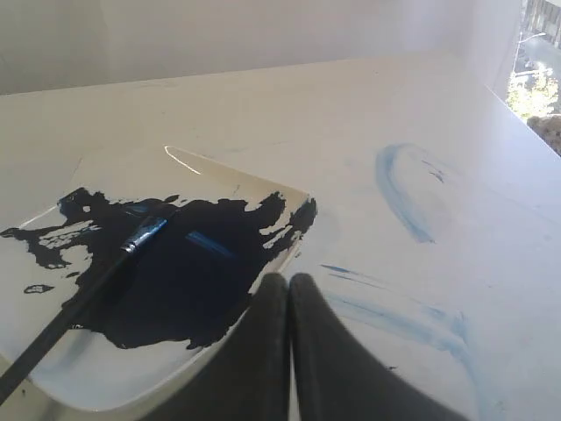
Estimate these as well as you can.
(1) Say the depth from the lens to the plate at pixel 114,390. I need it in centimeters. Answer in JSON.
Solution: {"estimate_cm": 27.0}
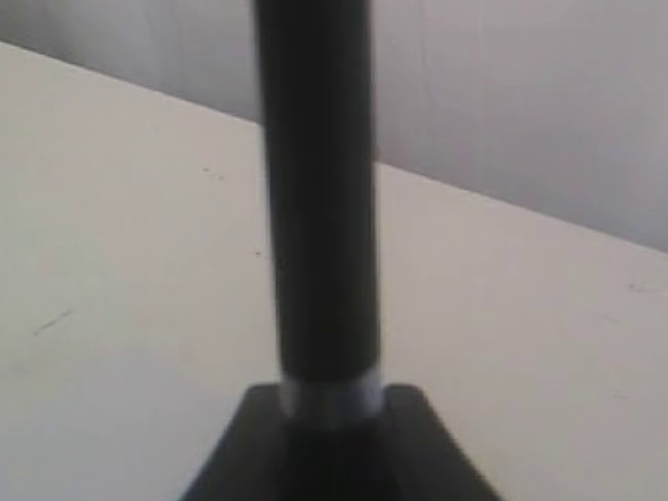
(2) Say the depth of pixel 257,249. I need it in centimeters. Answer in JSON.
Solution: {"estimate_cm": 63.0}
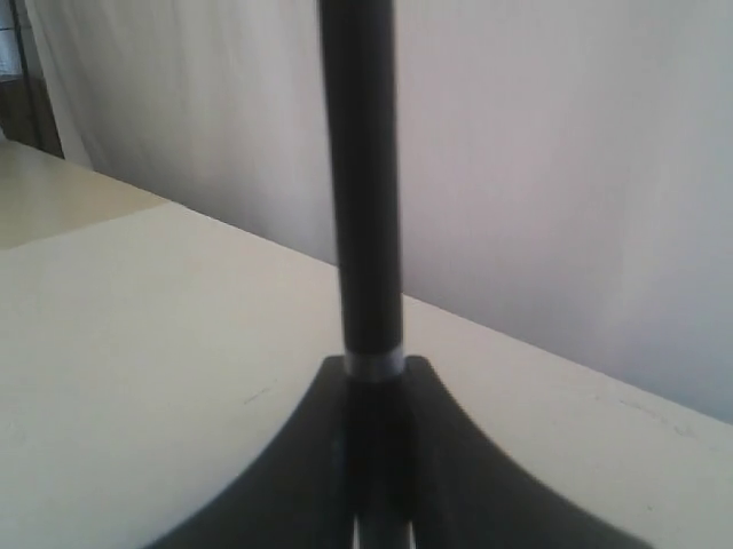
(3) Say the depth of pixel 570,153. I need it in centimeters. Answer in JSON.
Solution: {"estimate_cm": 61.2}
